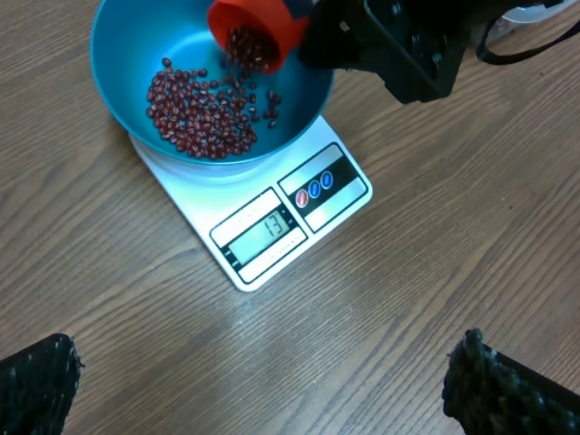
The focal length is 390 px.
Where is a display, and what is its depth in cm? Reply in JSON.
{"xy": [272, 227], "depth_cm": 33.2}
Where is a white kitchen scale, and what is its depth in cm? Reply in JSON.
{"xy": [261, 207], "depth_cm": 33.1}
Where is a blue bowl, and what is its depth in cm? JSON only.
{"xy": [145, 30], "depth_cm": 30.4}
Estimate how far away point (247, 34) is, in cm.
27.9
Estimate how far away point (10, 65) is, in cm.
34.7
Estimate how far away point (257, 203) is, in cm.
33.1
